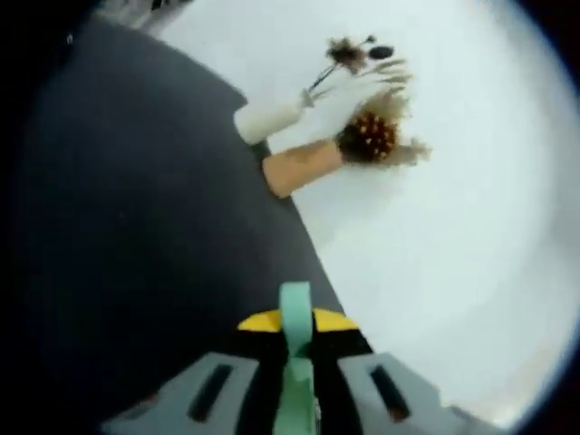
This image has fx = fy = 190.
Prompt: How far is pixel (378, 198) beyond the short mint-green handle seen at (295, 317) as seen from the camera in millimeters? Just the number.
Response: 400

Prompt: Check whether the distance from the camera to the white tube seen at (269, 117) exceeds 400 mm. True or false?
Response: false

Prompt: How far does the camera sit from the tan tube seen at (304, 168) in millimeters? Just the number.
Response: 329

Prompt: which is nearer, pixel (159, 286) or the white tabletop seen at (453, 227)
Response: pixel (159, 286)

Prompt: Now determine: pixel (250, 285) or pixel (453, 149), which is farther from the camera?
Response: pixel (453, 149)

